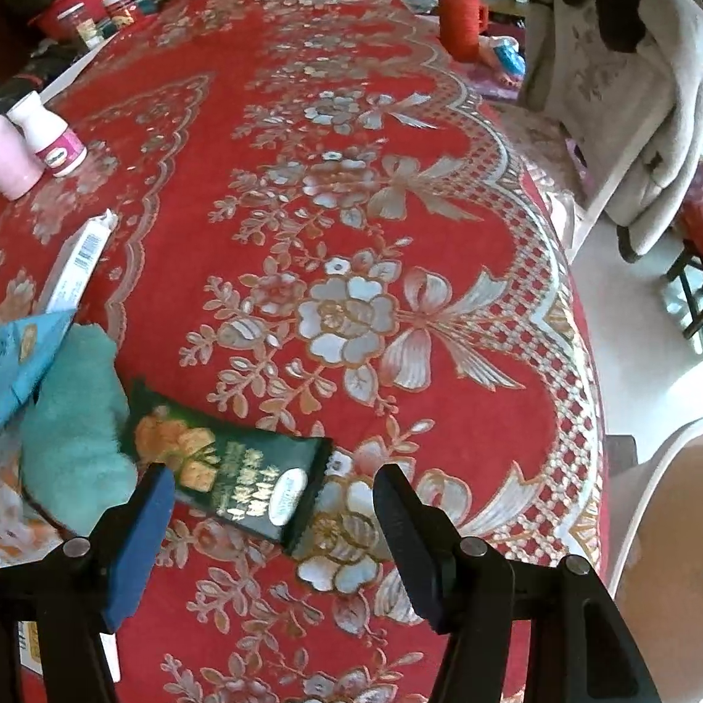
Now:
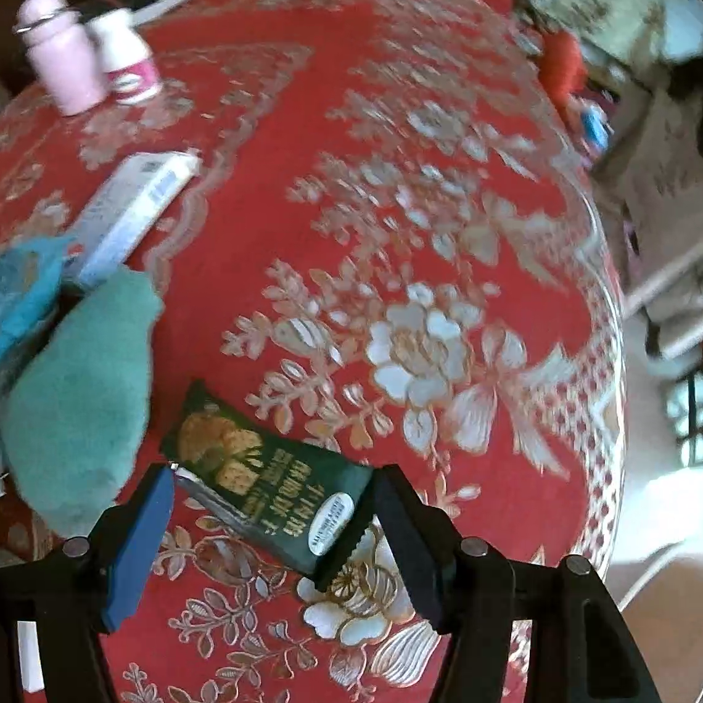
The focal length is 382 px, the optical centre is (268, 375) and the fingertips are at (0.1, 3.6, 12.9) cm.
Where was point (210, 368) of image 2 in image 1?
[174, 381]
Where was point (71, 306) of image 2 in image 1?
[53, 366]
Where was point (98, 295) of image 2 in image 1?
[69, 348]
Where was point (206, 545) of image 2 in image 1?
[201, 529]
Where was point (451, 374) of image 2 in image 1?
[380, 326]
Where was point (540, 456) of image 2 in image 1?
[487, 374]
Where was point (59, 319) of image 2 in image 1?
[45, 378]
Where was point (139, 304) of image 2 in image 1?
[99, 348]
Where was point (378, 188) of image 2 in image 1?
[286, 186]
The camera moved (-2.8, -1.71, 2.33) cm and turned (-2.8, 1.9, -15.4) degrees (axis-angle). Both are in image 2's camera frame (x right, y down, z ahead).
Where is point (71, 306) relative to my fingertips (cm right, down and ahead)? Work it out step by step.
Same point in image 1: (53, 366)
Lens distortion: too large to triangulate
Estimated depth ≈ 18.9 cm
Right of the camera ≈ -10.9 cm
Down from the camera ≈ -3.8 cm
From the fingertips = (right, down, depth) - fingertips = (-10.9, -3.8, 18.9) - (0.1, 3.6, 12.9) = (-11.0, -7.4, 6.0) cm
Would the fingertips close on that exact spot? no
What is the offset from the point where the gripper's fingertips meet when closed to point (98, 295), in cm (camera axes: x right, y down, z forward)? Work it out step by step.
Same point in image 1: (69, 348)
Lens distortion: too large to triangulate
Estimated depth ≈ 16.2 cm
Right of the camera ≈ -7.8 cm
Down from the camera ≈ -3.7 cm
From the fingertips = (right, down, depth) - fingertips = (-7.8, -3.7, 16.2) - (0.1, 3.6, 12.9) = (-7.9, -7.3, 3.3) cm
Would the fingertips close on that exact spot? no
